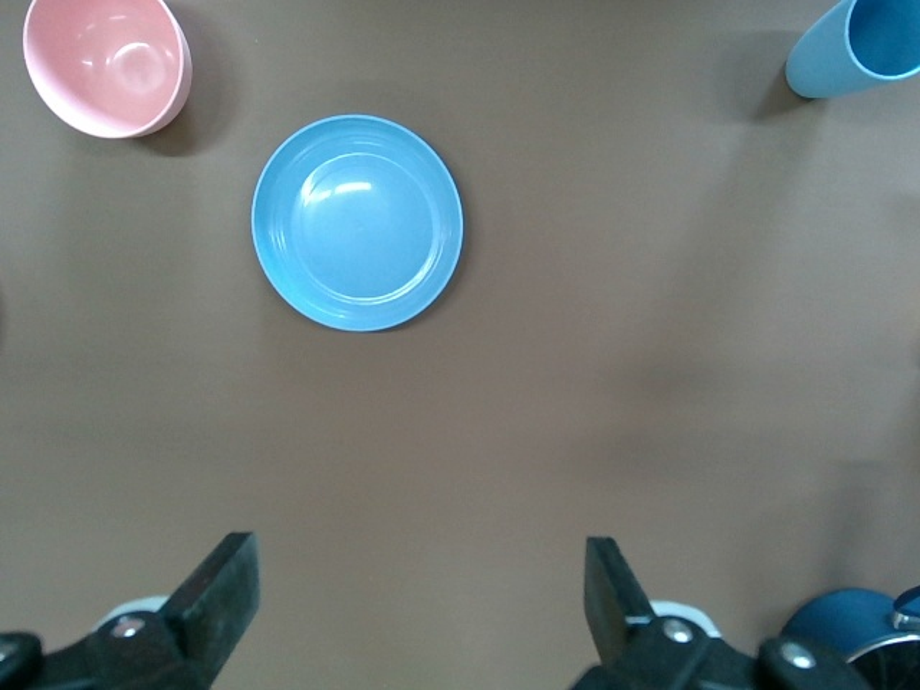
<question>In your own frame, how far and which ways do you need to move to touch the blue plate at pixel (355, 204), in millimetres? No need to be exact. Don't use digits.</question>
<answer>left: eighty-nine millimetres, up: one hundred fifty-three millimetres, forward: three hundred ninety-one millimetres</answer>
